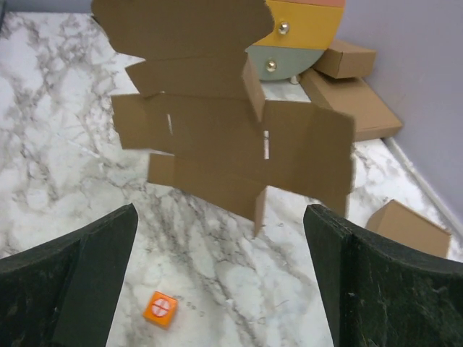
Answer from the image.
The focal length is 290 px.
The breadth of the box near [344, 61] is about 111 mm.
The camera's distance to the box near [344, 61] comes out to 562 mm.
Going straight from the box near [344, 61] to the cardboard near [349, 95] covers 73 mm.
